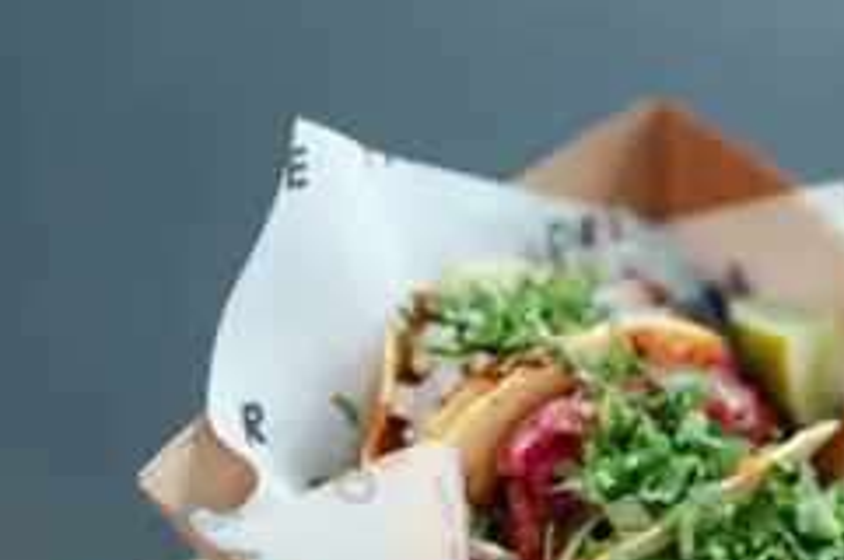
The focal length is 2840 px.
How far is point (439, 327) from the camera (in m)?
0.627
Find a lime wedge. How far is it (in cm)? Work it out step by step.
Location: (789, 358)
Opposite edges: (737, 299), (835, 414)
Size in the image = √((835 − 737)² + (414 − 299)²) = 151 px
True size ≈ 3.5 cm
Distance = focal length × true size ÷ size in the image = 2840 × 3.5 ÷ 151 = 65.8 cm
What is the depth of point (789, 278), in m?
0.671
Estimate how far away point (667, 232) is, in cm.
68.9
